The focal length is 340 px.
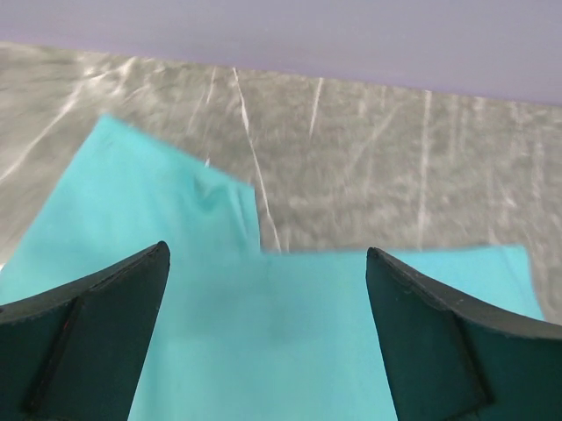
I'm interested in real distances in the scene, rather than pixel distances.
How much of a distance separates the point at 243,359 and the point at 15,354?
0.786 feet

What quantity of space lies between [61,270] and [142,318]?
159mm

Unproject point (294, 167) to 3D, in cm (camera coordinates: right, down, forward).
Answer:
(1.4, -4.2, 32.4)

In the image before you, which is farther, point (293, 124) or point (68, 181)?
point (293, 124)

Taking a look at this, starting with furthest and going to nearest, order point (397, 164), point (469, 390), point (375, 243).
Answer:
1. point (397, 164)
2. point (375, 243)
3. point (469, 390)

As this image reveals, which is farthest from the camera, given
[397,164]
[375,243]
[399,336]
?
[397,164]

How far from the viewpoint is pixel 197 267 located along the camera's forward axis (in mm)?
278

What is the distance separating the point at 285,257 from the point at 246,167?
88 millimetres

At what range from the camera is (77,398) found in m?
0.085

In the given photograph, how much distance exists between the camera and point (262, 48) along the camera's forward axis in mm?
293

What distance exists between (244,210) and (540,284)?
0.416m

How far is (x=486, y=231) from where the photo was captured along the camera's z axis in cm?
42.0

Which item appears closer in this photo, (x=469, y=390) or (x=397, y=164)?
(x=469, y=390)

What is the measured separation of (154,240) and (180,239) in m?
0.020

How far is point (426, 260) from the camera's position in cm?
37.5

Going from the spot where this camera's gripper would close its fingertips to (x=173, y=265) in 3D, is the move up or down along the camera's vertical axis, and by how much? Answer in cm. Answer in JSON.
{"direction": "down", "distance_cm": 2.4}

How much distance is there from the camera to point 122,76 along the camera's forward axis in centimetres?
27.3

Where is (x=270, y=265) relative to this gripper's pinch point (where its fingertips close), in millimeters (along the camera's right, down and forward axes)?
(-3, 29, 154)

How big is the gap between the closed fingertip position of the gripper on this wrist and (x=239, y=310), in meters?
0.155

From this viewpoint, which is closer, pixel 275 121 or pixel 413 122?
pixel 275 121

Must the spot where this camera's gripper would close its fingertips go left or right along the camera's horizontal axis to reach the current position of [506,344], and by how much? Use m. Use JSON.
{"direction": "right", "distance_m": 0.044}

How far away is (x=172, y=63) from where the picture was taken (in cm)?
29.1

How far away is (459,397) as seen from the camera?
0.235 feet

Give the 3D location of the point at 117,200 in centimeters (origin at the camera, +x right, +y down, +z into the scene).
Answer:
(-12.4, -0.9, 26.1)

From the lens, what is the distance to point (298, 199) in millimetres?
322

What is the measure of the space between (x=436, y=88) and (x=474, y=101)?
7.5 cm

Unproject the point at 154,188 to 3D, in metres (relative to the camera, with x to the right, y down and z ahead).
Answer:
(-0.099, -0.020, 0.273)
